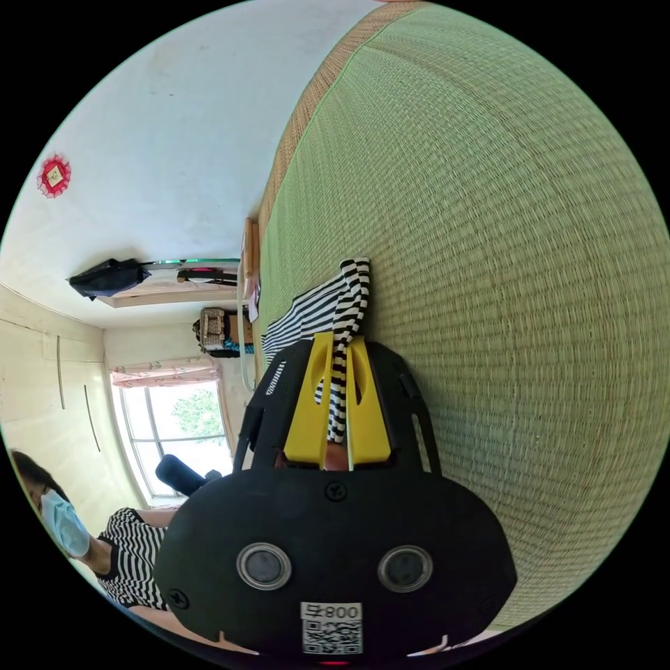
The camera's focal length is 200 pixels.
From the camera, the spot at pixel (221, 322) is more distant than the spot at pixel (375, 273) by 219 cm.
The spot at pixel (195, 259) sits 120 cm from the camera.
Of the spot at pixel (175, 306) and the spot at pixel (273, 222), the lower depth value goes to the spot at pixel (273, 222).
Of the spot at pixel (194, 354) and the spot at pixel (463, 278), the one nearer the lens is the spot at pixel (463, 278).
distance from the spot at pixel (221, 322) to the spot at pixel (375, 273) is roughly 272 cm
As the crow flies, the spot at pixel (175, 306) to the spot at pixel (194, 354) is 105 cm.
